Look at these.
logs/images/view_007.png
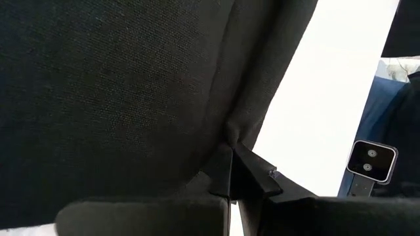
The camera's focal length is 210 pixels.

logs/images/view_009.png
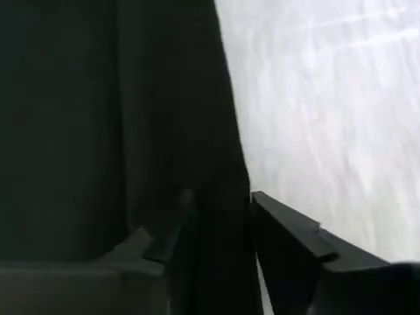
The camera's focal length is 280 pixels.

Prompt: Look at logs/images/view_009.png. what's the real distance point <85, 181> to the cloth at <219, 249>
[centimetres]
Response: 5.9

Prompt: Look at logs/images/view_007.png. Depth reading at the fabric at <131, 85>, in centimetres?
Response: 9.5

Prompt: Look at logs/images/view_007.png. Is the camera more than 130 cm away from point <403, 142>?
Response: no

